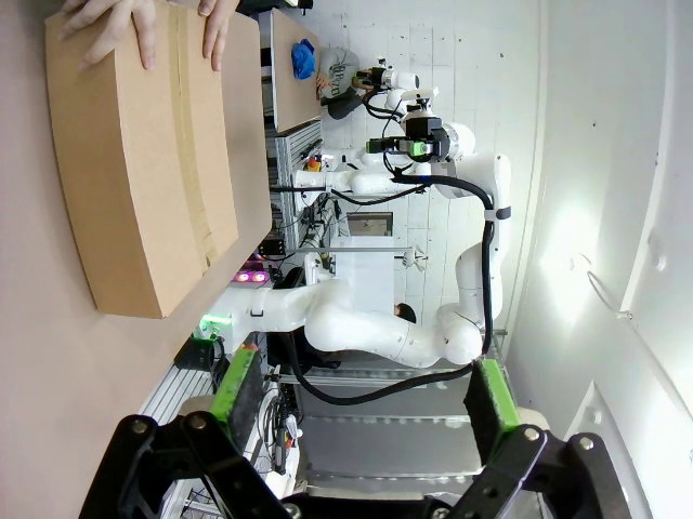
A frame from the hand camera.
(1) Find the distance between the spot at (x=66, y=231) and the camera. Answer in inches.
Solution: 14.0
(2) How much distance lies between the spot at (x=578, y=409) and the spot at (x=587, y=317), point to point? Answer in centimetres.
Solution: 65.7
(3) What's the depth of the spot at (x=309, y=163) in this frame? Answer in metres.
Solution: 2.215
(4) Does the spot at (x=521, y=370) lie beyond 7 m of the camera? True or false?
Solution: false
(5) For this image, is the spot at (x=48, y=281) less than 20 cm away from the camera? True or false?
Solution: false
